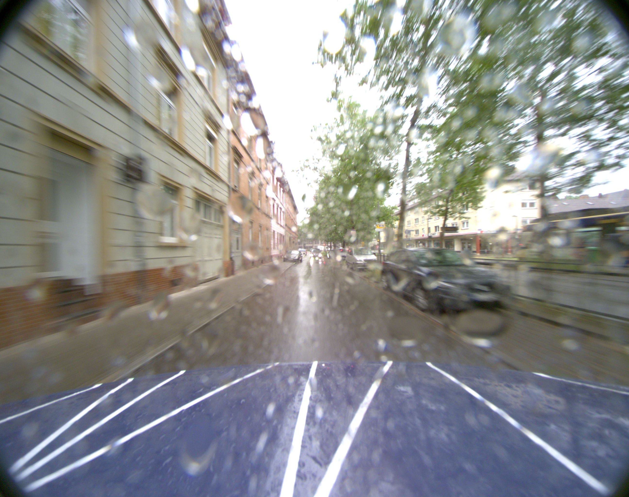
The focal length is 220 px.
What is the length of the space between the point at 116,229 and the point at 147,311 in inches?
81.6

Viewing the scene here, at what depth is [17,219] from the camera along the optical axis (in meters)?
3.31

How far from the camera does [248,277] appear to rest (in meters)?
12.5

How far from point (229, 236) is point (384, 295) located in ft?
27.3

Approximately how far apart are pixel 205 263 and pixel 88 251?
482 cm

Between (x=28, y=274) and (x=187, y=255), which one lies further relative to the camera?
(x=187, y=255)

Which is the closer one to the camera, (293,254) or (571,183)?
(571,183)

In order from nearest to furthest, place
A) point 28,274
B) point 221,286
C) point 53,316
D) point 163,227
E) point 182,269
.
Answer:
point 28,274, point 53,316, point 163,227, point 182,269, point 221,286

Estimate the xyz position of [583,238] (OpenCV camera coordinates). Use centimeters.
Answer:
(1492, -67, 1228)

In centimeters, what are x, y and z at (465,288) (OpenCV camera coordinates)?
(296, 75, 437)

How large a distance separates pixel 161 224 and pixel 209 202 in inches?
119

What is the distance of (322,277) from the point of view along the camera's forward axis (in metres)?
12.4

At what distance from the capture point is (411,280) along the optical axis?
543 centimetres

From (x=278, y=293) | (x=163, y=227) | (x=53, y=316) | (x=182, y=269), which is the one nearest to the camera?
(x=53, y=316)

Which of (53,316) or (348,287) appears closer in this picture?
(53,316)

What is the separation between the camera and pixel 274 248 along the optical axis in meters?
24.9

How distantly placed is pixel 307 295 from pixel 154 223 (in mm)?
5136

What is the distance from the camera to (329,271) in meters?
15.6

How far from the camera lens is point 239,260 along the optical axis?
45.6ft

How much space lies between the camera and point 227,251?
1126 centimetres

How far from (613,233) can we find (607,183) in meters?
2.89

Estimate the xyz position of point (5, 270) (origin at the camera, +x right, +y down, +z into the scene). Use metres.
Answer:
(-4.45, 0.28, 3.17)

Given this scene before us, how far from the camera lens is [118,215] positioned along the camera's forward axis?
502cm
